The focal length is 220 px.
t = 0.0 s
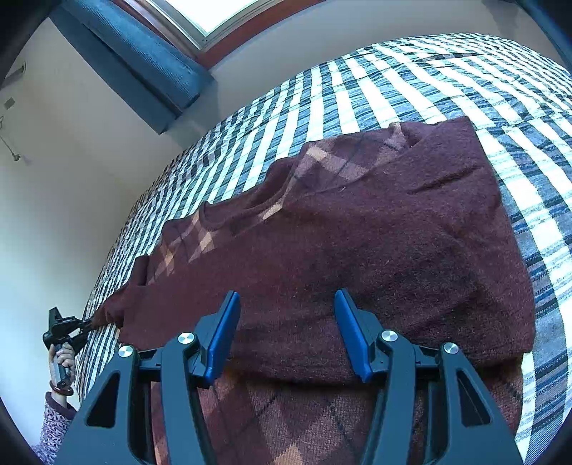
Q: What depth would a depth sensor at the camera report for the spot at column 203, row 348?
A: About 7.2 cm
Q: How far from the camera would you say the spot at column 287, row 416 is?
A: About 8.2 cm
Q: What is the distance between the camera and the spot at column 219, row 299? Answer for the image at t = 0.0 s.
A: About 15.9 cm
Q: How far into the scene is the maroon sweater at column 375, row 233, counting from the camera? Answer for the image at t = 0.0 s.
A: About 11.4 cm
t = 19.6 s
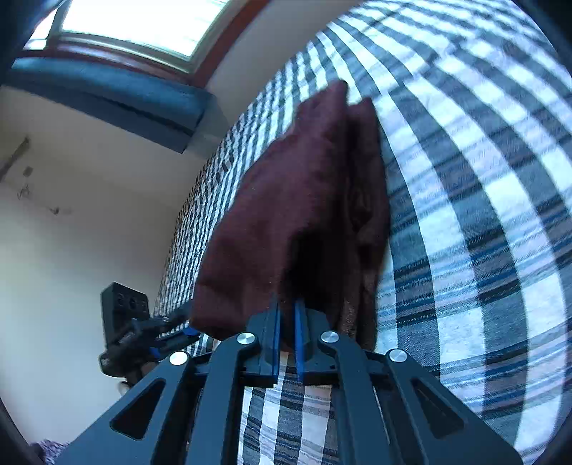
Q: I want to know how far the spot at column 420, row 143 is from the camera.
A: About 12.3 cm
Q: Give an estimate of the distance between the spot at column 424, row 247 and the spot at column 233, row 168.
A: About 49.0 cm
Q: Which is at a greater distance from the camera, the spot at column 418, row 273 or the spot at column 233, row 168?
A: The spot at column 233, row 168
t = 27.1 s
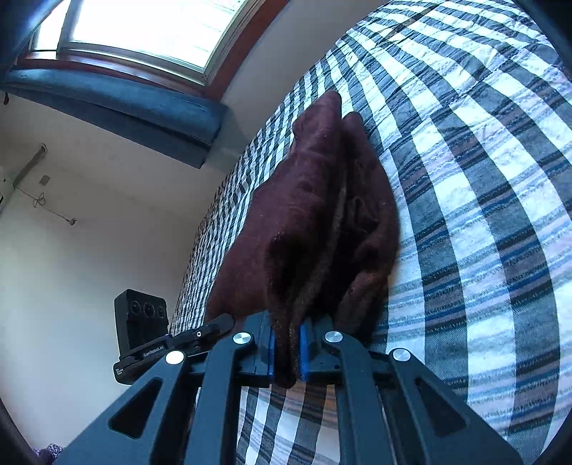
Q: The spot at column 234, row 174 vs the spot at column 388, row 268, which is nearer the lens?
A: The spot at column 388, row 268
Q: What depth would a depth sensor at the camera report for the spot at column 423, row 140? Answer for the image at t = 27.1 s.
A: About 12.4 cm
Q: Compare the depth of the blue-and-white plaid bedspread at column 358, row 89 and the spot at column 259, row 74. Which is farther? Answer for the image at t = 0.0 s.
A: The spot at column 259, row 74
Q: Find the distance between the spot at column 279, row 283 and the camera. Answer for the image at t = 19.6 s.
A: About 11.3 cm
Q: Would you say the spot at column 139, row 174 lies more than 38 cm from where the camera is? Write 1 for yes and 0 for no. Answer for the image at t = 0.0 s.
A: 1
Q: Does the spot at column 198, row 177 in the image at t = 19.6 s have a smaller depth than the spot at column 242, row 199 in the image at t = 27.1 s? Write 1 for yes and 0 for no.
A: 0
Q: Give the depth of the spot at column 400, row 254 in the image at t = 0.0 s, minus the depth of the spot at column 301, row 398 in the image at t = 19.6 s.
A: -2.6 cm
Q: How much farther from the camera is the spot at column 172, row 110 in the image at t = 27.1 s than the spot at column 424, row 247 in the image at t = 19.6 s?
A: 54.0 cm
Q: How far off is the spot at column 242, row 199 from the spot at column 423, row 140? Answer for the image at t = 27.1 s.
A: About 46.4 cm
